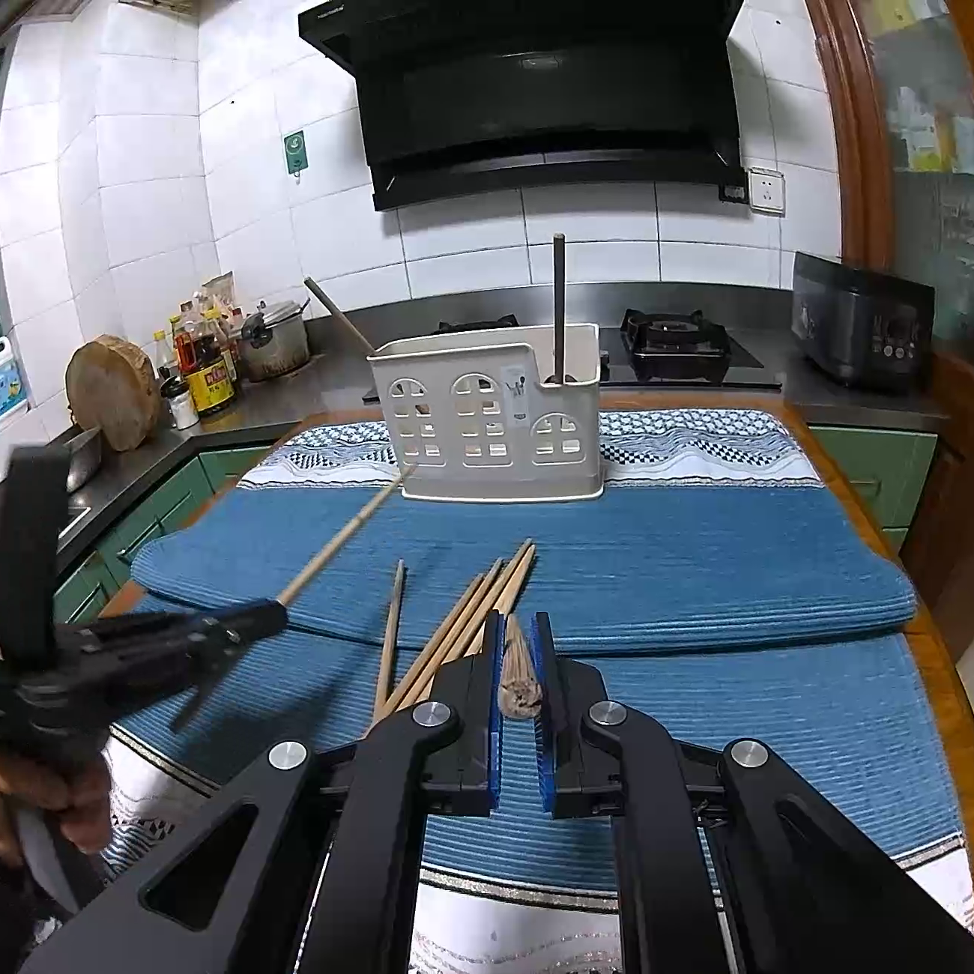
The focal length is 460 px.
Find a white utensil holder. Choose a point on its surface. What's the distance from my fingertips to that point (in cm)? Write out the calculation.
Where the fingertips would meet: pixel (513, 637), depth ≈ 12.9 cm
White utensil holder: pixel (472, 410), depth ≈ 37.4 cm
Forward = object depth - fingertip depth = 37.4 - 12.9 = 24.5 cm
Right of the fingertips ≈ -3.2 cm
Down from the fingertips ≈ -11.8 cm
Straight-line distance = sqrt(forward^2 + right^2 + down^2) = sqrt(24.5^2 + (-3.2)^2 + (-11.8)^2) = 27.4 cm
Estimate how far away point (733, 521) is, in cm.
35.0
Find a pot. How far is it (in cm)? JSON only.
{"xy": [272, 346], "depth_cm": 104.4}
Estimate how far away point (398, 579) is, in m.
0.34
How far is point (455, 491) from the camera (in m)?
0.42
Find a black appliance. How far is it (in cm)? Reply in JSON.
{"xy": [863, 326], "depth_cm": 57.4}
